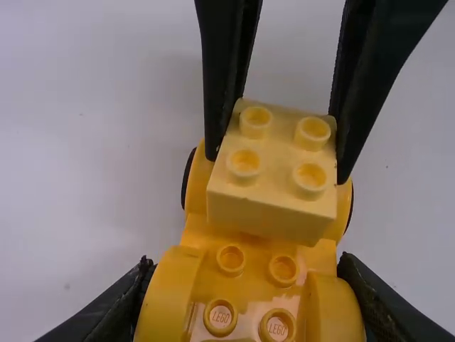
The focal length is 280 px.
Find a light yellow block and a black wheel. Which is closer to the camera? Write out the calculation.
Light yellow block: pixel (272, 184), depth ≈ 7.4 cm
Black wheel: pixel (185, 179), depth ≈ 10.5 cm
Compare the depths: 7.4 < 10.5
Answer: light yellow block
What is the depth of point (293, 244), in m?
0.093
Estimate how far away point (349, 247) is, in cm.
11.4
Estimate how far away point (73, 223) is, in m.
0.112
